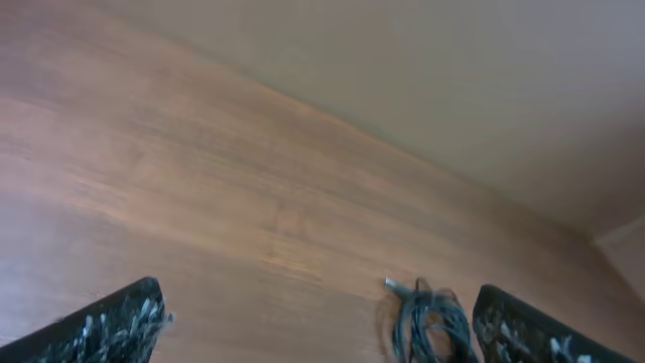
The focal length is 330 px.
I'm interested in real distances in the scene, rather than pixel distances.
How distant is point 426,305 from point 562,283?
1.452 feet

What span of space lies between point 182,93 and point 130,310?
44.9 cm

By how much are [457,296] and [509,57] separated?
43.6cm

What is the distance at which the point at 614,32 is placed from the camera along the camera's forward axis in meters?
0.560

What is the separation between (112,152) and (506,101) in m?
0.673

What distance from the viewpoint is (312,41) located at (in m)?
0.568

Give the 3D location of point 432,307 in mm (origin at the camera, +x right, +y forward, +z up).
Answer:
(132, 391, -150)

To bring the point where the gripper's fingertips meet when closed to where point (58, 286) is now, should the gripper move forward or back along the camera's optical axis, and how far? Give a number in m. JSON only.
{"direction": "forward", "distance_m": 0.141}

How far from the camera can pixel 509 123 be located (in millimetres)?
682

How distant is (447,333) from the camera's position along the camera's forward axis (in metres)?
0.392

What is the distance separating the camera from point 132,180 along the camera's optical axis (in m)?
0.328

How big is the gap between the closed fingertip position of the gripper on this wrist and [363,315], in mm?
285

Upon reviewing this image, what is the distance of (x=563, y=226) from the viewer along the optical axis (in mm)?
886

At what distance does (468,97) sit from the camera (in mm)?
640

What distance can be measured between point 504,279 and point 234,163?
47.5 cm

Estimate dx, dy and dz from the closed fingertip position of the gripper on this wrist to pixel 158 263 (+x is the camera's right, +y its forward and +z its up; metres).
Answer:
(-0.143, 0.189, -0.037)

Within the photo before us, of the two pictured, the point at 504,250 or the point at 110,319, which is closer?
the point at 110,319

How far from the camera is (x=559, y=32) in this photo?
56.0 centimetres

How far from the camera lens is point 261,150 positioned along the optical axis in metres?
0.468

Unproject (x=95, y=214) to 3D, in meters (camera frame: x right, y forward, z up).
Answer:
(-0.201, 0.286, -0.028)

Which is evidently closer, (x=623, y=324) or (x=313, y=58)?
(x=313, y=58)

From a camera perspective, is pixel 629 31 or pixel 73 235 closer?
pixel 73 235

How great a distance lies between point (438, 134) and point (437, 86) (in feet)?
0.369

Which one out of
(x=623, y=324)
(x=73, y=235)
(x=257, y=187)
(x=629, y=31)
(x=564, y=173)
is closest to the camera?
(x=73, y=235)

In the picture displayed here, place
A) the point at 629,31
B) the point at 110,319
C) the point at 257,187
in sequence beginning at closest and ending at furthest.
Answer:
the point at 110,319 < the point at 257,187 < the point at 629,31

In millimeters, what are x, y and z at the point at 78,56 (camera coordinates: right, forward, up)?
(-314, 414, 161)

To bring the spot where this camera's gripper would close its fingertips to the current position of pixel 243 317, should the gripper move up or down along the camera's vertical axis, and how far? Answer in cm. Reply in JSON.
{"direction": "down", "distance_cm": 8.5}
